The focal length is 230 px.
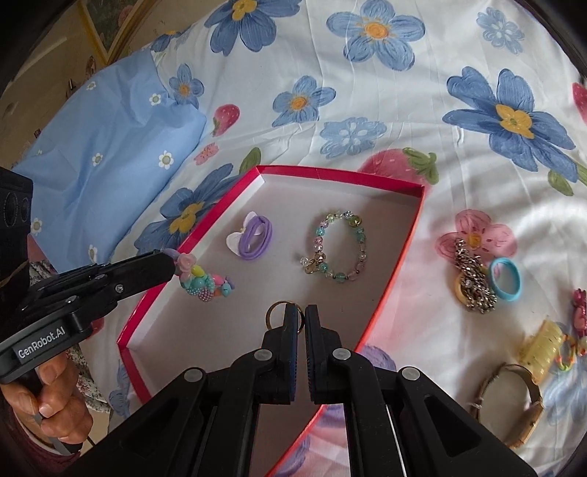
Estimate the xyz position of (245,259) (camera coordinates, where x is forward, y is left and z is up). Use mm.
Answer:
(220, 51, -8)

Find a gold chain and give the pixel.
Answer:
(473, 279)

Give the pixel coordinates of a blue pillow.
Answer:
(103,154)

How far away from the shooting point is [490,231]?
0.15 m

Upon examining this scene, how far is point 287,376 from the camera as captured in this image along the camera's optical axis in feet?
0.23

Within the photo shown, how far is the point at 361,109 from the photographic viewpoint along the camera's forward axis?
339 millimetres

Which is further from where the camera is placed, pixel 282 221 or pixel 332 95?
pixel 332 95

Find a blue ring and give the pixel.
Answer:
(505,281)

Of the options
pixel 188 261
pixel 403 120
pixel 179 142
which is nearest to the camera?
pixel 188 261

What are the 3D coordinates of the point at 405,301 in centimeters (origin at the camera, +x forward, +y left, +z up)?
(15.0, -7.9, -3.6)

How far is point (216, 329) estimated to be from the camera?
0.19 meters

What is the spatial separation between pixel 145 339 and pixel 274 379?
0.22 m

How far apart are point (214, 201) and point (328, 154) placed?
19.2cm

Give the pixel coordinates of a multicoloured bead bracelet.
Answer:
[206,283]

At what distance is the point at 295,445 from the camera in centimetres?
9.0

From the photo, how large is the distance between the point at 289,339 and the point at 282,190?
0.687 ft

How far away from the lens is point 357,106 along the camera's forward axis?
0.34m

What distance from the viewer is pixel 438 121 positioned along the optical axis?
26.4 centimetres

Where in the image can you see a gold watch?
(514,400)

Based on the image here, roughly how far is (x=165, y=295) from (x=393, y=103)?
1.508ft

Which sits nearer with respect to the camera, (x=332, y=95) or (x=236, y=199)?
(x=236, y=199)

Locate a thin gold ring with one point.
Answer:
(277, 316)

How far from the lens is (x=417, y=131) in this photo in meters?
0.27
